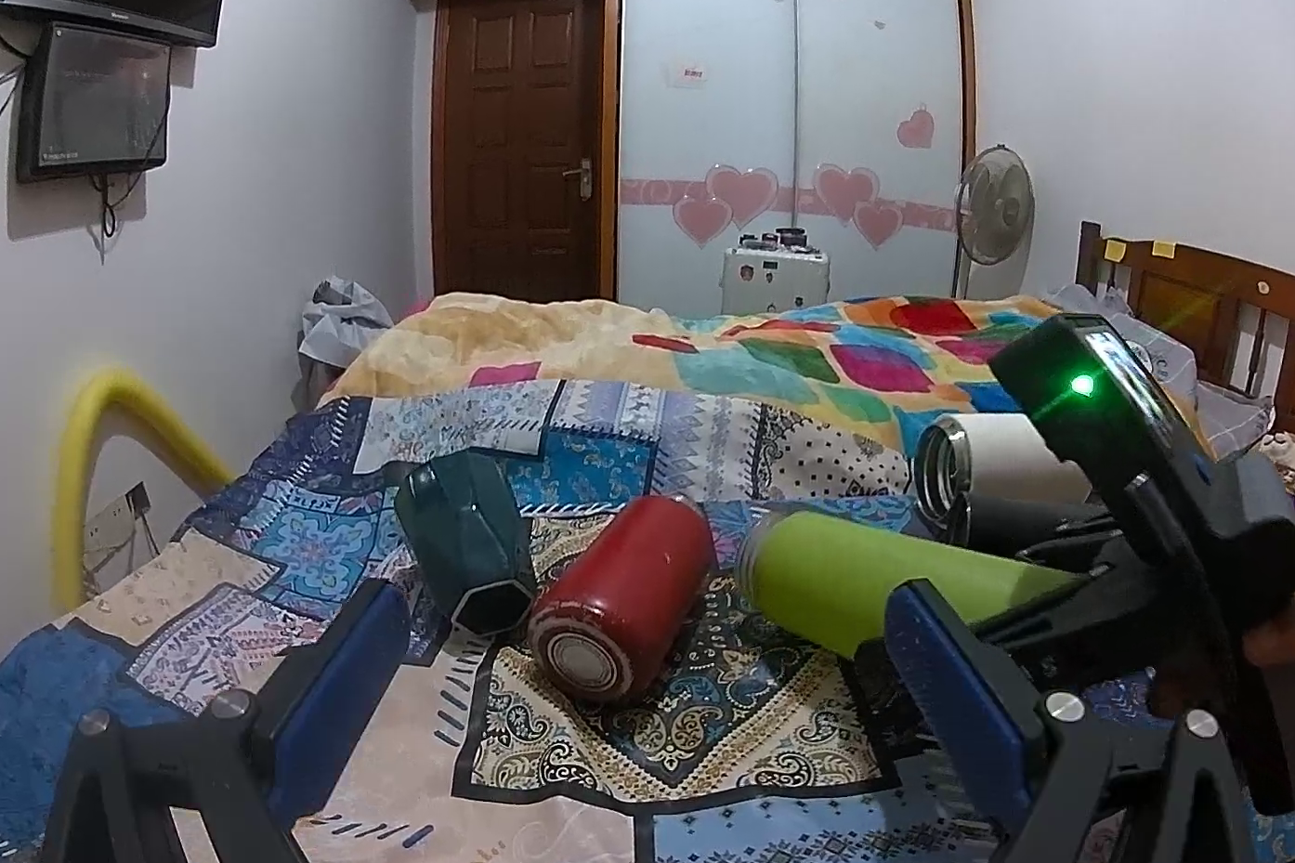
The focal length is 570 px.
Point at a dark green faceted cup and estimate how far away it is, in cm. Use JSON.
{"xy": [460, 547], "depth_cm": 26.7}
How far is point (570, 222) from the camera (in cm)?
258.4
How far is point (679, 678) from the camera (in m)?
0.25
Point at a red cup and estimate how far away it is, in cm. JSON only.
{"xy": [619, 602], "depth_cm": 22.3}
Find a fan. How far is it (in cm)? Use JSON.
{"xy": [996, 192], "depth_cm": 152.7}
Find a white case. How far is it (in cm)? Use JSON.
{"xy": [772, 278], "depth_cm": 178.2}
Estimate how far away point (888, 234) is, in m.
2.07
